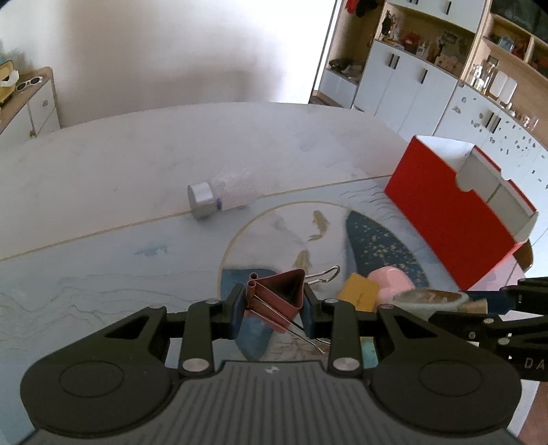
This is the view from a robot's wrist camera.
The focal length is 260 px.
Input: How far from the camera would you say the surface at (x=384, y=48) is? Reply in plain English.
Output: 1.780 m.
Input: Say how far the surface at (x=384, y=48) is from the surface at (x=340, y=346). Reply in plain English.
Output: That's roughly 2.640 m.
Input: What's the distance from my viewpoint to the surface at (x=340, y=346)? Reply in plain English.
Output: Around 0.067 m.
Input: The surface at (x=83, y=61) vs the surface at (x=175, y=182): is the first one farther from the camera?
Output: yes
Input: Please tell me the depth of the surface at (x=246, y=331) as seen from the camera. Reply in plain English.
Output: I'd estimate 0.195 m.
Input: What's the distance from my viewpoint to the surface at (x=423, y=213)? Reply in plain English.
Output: 0.308 m from the camera.
